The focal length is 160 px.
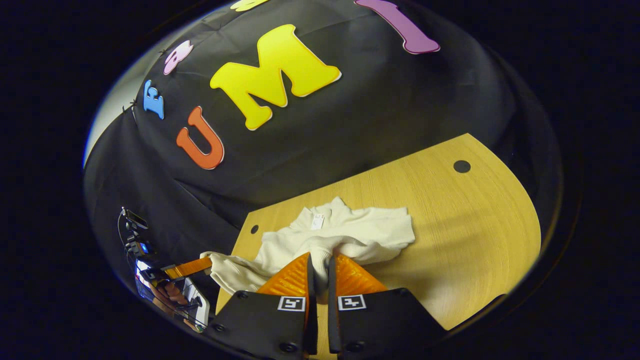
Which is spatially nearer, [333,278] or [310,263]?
[333,278]

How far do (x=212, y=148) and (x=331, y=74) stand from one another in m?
0.563

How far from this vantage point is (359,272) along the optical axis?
0.322 feet

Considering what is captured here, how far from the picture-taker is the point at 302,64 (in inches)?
12.63

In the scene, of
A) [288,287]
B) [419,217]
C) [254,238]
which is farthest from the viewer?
[254,238]

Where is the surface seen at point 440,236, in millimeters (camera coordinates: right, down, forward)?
(261, 129, 259)

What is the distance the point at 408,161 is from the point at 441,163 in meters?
0.124

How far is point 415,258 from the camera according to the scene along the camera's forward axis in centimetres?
26.0

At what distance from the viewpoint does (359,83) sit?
1.142 feet

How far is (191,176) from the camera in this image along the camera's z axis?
2.339 feet

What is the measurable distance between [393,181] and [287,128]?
0.386 meters

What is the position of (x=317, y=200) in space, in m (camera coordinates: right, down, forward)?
(-0.010, 0.071, 0.597)

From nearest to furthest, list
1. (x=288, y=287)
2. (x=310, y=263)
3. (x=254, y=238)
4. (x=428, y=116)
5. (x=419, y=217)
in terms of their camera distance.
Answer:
1. (x=288, y=287)
2. (x=310, y=263)
3. (x=419, y=217)
4. (x=428, y=116)
5. (x=254, y=238)

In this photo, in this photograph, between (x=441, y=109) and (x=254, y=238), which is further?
(x=254, y=238)

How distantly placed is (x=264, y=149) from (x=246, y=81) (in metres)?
0.291

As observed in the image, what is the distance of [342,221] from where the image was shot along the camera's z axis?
437 mm

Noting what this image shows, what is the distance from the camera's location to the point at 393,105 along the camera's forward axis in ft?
1.244

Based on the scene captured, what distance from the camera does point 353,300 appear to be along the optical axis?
0.205 ft

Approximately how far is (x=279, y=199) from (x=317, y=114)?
48.8 cm

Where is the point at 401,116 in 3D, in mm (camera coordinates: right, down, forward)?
(245, -230, 401)

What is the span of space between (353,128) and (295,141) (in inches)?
7.67

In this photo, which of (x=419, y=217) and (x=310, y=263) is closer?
(x=310, y=263)

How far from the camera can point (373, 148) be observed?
500mm
